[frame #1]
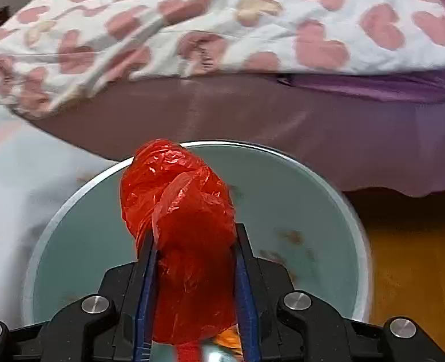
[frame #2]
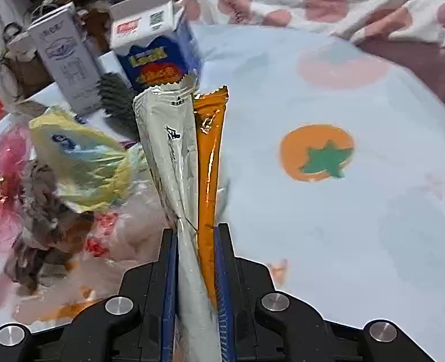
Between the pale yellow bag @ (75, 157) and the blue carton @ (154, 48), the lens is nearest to the pale yellow bag.
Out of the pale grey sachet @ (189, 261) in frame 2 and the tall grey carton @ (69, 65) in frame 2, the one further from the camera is the tall grey carton.
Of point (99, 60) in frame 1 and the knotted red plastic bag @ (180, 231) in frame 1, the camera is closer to the knotted red plastic bag @ (180, 231) in frame 1.
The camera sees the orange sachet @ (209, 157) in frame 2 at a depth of 13.4 centimetres.
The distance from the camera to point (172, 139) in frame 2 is 13.5 centimetres.
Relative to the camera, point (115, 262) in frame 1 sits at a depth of 30.9 centimetres.
